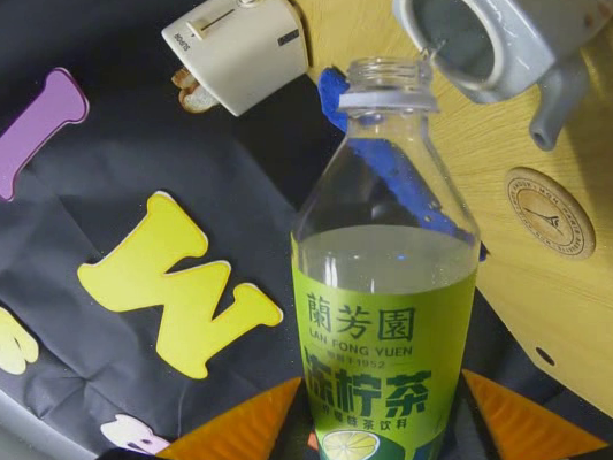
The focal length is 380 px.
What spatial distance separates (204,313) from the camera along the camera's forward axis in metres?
0.636

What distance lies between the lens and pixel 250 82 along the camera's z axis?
43.3 centimetres

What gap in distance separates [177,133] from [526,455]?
24.50 inches

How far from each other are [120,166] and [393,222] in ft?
1.998

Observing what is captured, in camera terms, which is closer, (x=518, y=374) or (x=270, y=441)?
(x=270, y=441)

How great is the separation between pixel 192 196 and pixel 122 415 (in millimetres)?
644

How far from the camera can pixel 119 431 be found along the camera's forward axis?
0.725m

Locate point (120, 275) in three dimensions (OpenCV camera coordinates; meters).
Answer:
(-0.354, 0.094, 0.626)

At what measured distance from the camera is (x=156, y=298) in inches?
24.92

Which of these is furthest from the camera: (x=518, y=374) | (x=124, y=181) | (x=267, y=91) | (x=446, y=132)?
(x=518, y=374)

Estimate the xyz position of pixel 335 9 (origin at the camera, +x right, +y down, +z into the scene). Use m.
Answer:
(0.018, -0.262, 0.323)

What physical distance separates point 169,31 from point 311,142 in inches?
11.93

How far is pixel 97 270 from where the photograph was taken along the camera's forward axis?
62.6cm

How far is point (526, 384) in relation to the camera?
69.7cm

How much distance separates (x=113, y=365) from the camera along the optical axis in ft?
2.251

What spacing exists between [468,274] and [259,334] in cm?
60.6

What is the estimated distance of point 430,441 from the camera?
10.8 cm

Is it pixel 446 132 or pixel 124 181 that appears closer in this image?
pixel 446 132

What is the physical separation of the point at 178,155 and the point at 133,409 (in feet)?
2.145

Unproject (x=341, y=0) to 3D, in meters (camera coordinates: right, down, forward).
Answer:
(0.022, -0.255, 0.295)

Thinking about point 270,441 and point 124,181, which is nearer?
point 270,441

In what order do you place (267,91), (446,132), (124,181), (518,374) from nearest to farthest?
1. (446,132)
2. (267,91)
3. (124,181)
4. (518,374)

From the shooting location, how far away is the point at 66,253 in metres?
0.623
